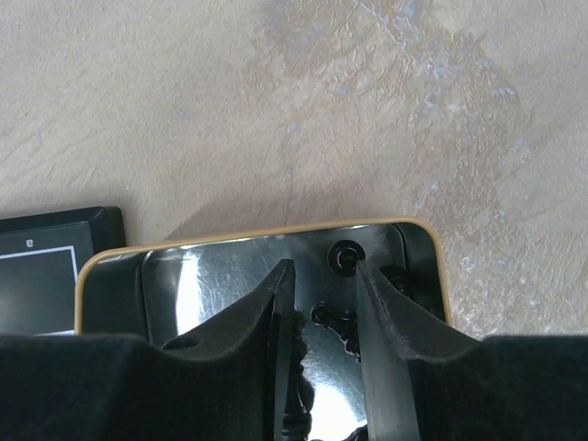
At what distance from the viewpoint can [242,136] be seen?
176 millimetres

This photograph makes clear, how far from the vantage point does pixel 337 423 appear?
0.167m

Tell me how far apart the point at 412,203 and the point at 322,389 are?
0.291ft

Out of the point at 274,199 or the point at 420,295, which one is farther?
the point at 274,199

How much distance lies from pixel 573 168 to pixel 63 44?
0.758 feet

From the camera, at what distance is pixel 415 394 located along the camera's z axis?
0.049 m

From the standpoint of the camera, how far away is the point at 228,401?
57 mm

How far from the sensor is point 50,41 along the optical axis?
0.181 metres

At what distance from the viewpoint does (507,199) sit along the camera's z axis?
17.0 cm

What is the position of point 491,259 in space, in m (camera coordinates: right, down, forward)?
(0.087, 0.017, 0.169)

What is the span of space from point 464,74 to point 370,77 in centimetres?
4.2

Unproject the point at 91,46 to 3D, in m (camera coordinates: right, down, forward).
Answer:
(-0.087, -0.075, 0.181)

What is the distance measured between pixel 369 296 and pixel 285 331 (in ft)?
0.087

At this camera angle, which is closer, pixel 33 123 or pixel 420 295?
pixel 420 295

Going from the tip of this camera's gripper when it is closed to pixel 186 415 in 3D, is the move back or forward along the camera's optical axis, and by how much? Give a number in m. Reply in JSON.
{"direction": "back", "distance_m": 0.101}

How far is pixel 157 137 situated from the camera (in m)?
0.178

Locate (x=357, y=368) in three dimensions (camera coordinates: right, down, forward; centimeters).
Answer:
(2.7, 6.3, 16.7)

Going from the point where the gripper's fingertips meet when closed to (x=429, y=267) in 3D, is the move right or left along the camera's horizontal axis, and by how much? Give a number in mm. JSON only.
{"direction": "right", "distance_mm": 39}

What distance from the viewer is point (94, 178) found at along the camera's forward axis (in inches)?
7.04

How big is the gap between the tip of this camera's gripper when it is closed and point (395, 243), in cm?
3.6

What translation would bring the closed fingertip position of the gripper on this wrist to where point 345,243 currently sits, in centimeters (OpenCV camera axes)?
(1.0, -0.8, 1.6)

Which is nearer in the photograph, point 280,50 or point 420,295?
point 420,295

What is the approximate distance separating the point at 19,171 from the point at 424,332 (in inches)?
7.15

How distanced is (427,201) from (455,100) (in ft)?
0.153

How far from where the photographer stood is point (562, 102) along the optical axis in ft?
0.556
